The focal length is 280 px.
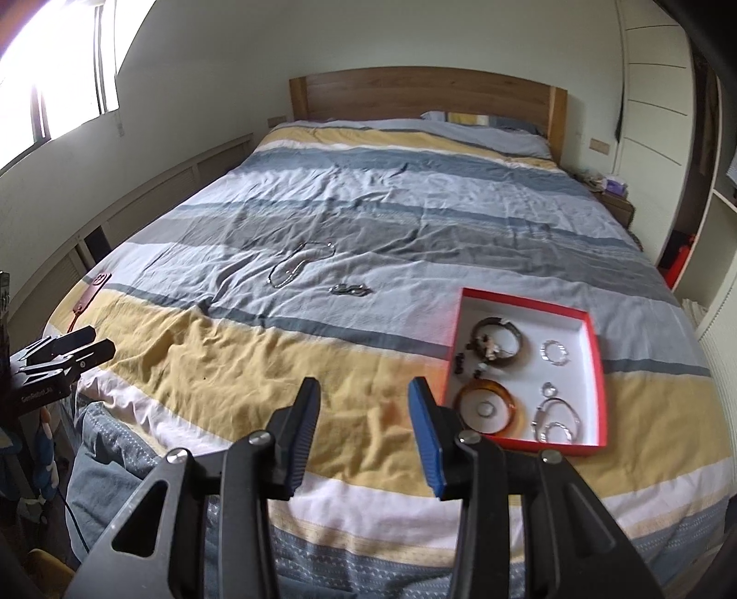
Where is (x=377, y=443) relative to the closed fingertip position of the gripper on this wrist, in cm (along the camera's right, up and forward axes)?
(1.2, -10.1, 14.0)

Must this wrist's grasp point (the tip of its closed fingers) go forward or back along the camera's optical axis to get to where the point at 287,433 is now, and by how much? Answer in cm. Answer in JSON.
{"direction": "back", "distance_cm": 5.0}

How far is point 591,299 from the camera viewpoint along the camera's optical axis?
1.264 ft

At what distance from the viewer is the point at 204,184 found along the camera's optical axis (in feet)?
5.23

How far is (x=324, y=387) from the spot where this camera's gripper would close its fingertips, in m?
0.20

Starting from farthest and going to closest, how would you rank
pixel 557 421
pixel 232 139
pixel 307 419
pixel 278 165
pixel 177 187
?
pixel 232 139, pixel 177 187, pixel 278 165, pixel 557 421, pixel 307 419

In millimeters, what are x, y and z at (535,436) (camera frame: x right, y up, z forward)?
(194, -142, 254)

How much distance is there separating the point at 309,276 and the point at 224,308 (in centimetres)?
15.7

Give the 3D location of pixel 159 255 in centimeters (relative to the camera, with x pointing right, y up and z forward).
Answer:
(-53.3, 14.2, 58.6)

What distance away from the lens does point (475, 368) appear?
0.33 meters

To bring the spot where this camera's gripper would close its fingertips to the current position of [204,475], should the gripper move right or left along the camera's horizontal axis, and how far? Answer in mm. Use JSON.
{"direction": "left", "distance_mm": 46}

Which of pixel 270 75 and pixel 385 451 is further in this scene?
pixel 270 75

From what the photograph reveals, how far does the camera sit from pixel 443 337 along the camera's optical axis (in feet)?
1.21

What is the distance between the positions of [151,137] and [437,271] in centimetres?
173.7

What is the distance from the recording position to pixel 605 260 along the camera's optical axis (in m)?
0.48

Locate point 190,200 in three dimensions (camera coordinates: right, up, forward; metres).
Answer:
(-0.680, 0.427, 0.894)

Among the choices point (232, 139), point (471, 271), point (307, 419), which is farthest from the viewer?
point (232, 139)

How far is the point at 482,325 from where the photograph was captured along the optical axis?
367mm

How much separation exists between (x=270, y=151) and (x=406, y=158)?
750 mm

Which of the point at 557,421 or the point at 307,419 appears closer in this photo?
the point at 307,419

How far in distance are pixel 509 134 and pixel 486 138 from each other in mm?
152

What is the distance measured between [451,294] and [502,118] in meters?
1.57

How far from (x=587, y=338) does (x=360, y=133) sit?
4.743 ft

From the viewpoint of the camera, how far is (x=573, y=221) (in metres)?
0.62

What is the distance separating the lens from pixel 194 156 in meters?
1.42

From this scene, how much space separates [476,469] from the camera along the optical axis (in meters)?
0.06

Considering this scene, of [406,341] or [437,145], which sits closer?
[406,341]
